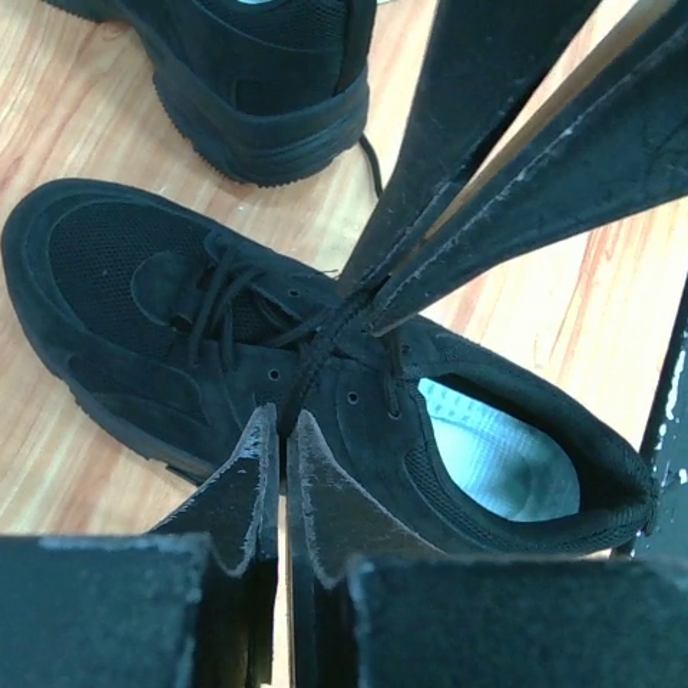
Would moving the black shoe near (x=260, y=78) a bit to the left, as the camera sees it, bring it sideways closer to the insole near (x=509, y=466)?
no
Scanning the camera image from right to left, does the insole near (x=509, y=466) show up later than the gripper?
no
